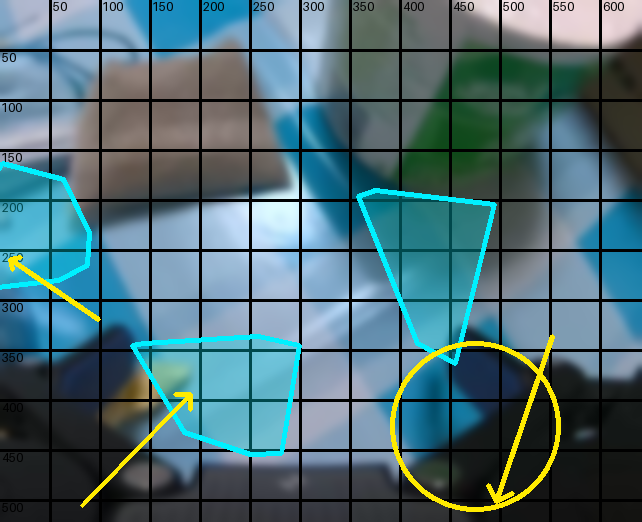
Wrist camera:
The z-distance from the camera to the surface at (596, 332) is 19 centimetres.
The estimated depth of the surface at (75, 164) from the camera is 17 centimetres.
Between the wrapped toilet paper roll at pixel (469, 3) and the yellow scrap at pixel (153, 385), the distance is 15 centimetres.
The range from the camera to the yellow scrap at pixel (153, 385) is 16 centimetres.
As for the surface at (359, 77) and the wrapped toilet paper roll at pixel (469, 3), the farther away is the surface at (359, 77).
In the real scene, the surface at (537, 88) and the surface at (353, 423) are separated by 13 centimetres, point to point.
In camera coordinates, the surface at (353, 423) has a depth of 17 centimetres.
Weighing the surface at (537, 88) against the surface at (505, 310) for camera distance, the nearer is the surface at (537, 88).
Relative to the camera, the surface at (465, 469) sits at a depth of 6 centimetres.
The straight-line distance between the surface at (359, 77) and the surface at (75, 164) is 11 centimetres.
